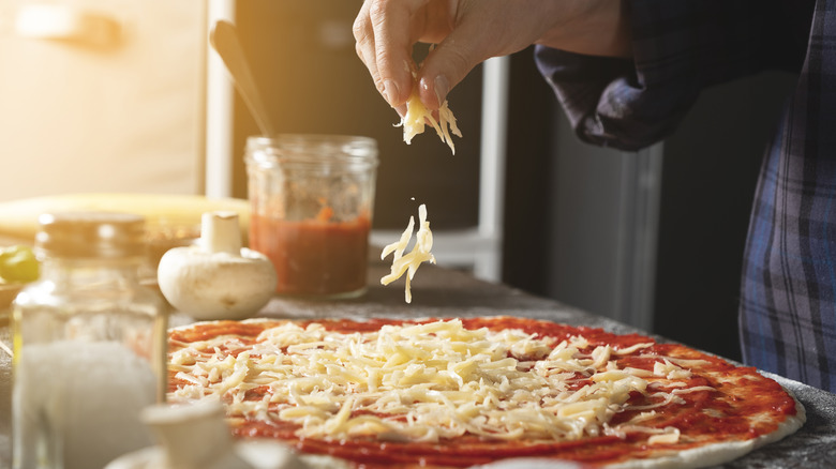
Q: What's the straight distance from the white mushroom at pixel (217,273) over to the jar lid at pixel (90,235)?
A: 0.278m
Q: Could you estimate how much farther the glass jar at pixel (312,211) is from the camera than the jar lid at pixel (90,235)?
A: 0.373m
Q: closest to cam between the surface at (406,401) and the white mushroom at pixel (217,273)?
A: The surface at (406,401)
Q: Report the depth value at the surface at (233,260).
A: 0.803m
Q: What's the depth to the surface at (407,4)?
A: 0.739m
